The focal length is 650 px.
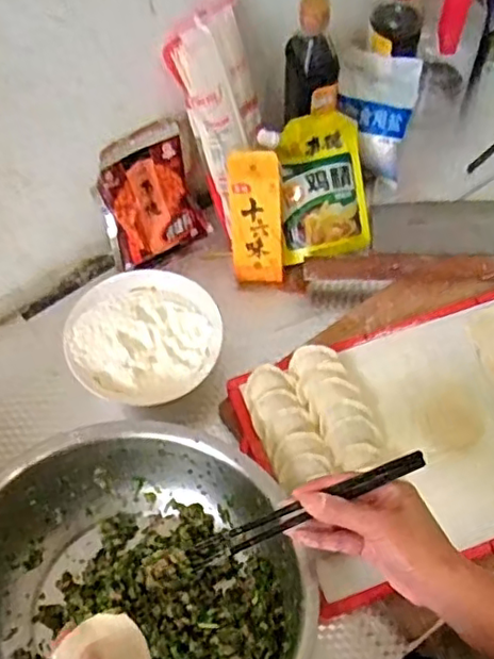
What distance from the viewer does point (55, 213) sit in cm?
77.6

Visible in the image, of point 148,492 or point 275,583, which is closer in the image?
point 275,583

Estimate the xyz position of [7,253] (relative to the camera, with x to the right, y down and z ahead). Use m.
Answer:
(-0.265, -0.077, 0.777)

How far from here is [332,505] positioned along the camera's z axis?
0.485 meters

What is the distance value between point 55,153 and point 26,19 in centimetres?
13.3

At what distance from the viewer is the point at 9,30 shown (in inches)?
24.11

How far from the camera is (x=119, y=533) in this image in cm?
66.5

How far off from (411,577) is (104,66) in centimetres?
55.0

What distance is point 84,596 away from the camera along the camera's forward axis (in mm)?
614

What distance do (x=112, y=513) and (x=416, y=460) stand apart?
1.139 ft

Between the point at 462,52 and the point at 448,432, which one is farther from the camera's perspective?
the point at 462,52

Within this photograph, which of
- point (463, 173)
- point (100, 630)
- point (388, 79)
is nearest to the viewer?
point (100, 630)

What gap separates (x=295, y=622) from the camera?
56.5cm

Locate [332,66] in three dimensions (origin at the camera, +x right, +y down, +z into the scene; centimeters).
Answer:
(9.4, -27.3, 75.8)

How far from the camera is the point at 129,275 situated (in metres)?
0.798

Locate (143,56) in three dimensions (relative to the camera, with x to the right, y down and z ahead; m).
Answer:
(-0.101, -0.263, 0.722)

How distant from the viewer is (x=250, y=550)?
654 mm

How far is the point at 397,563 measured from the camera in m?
0.458

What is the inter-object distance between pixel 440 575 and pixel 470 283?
43.6cm

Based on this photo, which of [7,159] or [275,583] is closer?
[275,583]

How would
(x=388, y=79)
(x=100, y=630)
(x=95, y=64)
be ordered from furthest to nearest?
(x=388, y=79)
(x=95, y=64)
(x=100, y=630)

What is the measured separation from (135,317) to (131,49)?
26.3 centimetres

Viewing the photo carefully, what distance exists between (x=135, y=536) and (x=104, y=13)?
0.493 metres
